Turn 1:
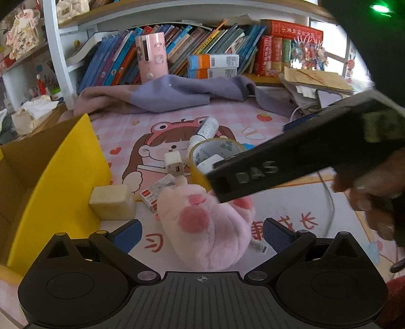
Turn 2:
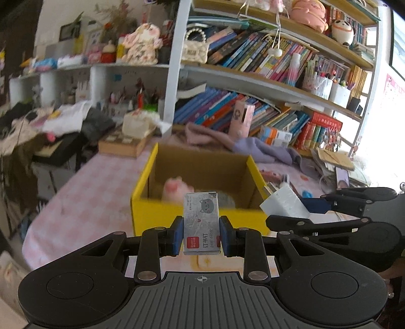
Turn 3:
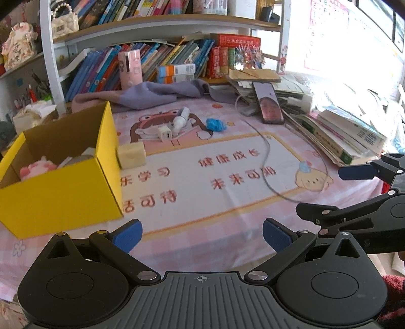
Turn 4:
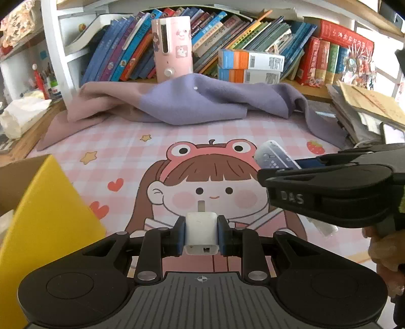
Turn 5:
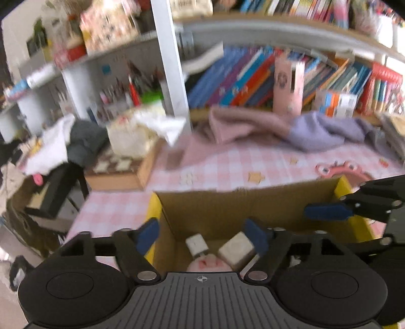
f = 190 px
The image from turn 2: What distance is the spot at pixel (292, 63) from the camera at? 63.8 cm.
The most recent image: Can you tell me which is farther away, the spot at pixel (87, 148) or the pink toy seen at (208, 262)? The spot at pixel (87, 148).
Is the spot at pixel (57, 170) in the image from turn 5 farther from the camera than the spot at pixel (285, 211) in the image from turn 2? Yes.
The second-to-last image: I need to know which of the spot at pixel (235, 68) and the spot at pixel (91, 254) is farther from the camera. The spot at pixel (235, 68).
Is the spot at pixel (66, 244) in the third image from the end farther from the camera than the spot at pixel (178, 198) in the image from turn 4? No.
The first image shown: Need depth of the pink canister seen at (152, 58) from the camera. 42.4 cm.
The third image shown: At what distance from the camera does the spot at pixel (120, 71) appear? 56.2 cm.
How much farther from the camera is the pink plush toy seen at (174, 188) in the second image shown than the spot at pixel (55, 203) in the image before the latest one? 24.9 cm.
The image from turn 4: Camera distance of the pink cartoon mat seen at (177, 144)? 30.1 cm.
